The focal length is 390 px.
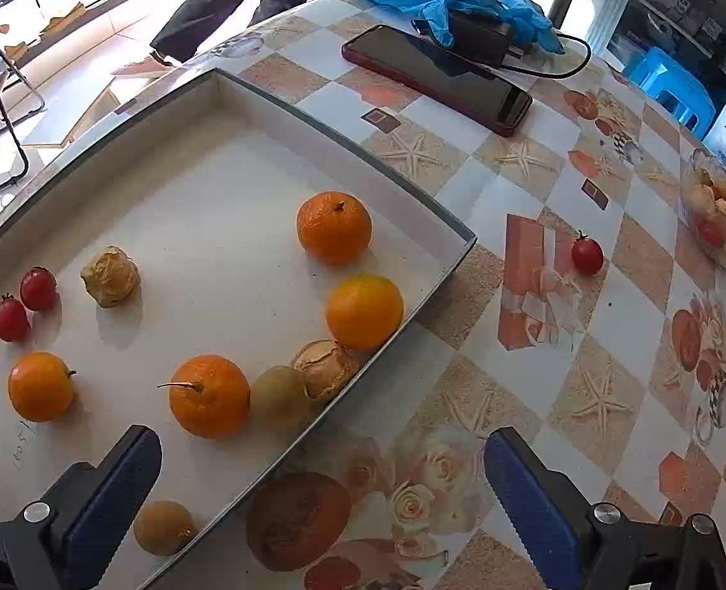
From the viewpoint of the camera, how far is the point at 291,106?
213 mm

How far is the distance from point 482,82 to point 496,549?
1.110 feet

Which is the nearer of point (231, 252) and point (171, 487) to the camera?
point (171, 487)

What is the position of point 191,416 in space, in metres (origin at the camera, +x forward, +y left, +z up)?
(0.141, 0.068, -0.049)

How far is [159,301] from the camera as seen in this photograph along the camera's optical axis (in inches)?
7.29

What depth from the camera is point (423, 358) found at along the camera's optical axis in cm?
19.4

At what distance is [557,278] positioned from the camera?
0.740 feet

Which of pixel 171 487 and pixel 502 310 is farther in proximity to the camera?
pixel 502 310

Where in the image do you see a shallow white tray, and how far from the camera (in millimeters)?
(253, 97), 222 millimeters

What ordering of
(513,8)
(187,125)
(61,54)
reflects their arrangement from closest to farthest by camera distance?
(187,125) < (513,8) < (61,54)

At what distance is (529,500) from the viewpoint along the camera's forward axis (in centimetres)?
8.0

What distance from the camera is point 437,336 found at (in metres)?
0.200

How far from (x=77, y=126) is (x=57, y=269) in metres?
0.845

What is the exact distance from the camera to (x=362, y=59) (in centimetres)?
28.7

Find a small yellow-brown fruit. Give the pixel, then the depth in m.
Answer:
[164,526], 0.125 m

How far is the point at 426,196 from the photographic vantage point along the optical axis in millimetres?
196

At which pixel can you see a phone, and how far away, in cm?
(437, 79), 28.6 cm

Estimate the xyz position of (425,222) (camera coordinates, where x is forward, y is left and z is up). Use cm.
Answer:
(20.7, -3.4, 3.9)

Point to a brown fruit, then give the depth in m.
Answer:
[296,521], 0.154 m

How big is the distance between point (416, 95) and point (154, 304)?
24.7 centimetres
